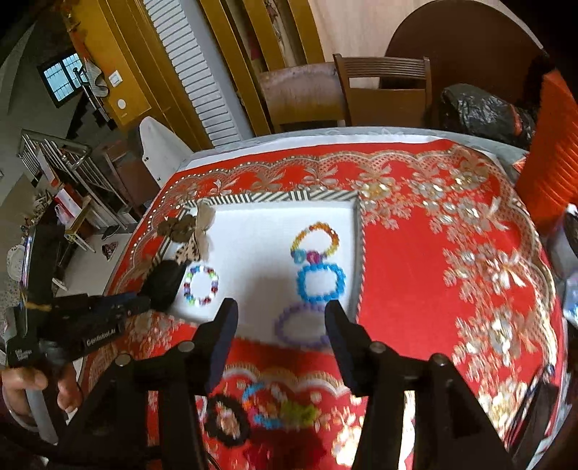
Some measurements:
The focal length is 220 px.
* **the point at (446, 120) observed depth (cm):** 51.1
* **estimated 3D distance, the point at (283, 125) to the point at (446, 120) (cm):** 72.1
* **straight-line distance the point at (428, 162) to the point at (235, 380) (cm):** 51.3
